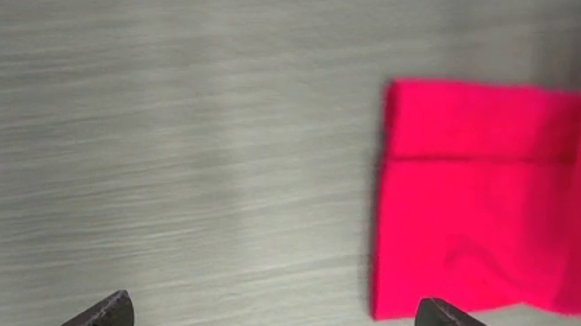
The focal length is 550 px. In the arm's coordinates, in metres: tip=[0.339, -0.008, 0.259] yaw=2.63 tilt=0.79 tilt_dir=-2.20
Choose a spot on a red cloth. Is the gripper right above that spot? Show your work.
Red cloth: at (563, 202)
Going straight down, the gripper lands at: (240, 230)
Error right in the picture ~ 0.244 m
Error up in the picture ~ 0.020 m
Picture right, in the arm's axes = (cos(yaw), sin(yaw)) = (cos(2.63), sin(2.63)) = (-0.872, 0.490)
Picture up, in the arm's axes = (-sin(yaw), cos(yaw)) = (-0.490, -0.872)
Move = error right * picture right + error up * picture up = 0.244 * (-0.872, 0.490) + 0.020 * (-0.490, -0.872) = (-0.223, 0.102) m
New position = tip + move = (0.339, -0.008) + (-0.223, 0.102) = (0.116, 0.094) m
Distance to move = sqrt((-0.223)**2 + 0.102**2) = 0.245 m
Lined up (within 0.02 m)? 0.245 >= 0.02, so no
